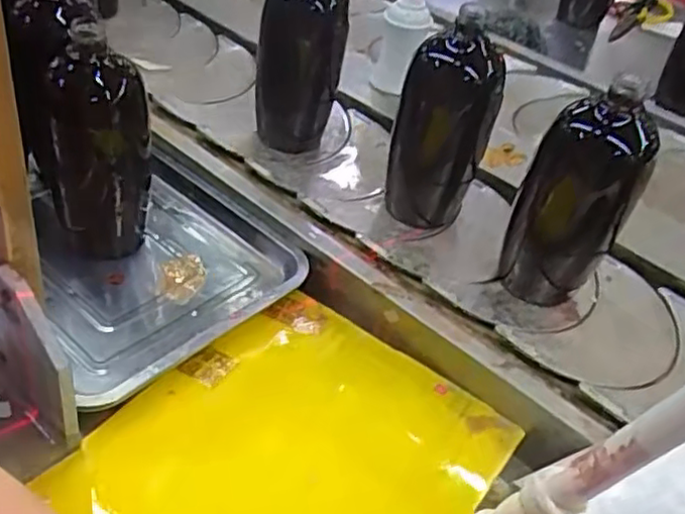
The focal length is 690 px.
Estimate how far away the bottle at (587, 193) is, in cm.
56.6
